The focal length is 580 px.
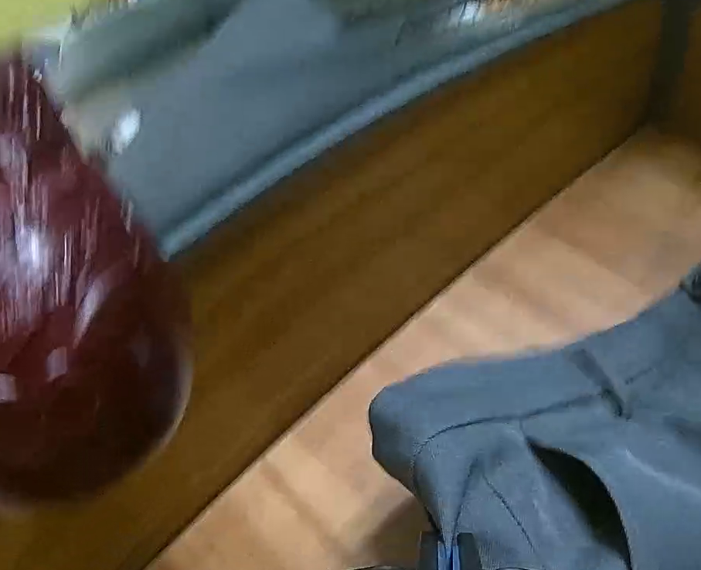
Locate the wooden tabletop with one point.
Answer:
[530,298]

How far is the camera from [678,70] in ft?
1.26

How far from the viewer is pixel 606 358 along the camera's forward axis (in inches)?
10.04

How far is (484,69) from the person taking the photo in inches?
10.84

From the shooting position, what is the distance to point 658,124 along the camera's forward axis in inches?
16.23

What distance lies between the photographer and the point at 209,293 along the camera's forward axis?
231 mm

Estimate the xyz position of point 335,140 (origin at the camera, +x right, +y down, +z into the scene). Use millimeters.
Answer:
(-8, -60, 237)

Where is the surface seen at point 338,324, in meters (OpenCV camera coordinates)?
(-0.006, 0.020, 0.292)

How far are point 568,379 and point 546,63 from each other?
185 millimetres

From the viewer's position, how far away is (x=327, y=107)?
23.5 centimetres

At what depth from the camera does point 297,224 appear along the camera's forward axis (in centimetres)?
24.8

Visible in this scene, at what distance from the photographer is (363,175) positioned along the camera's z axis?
261 millimetres
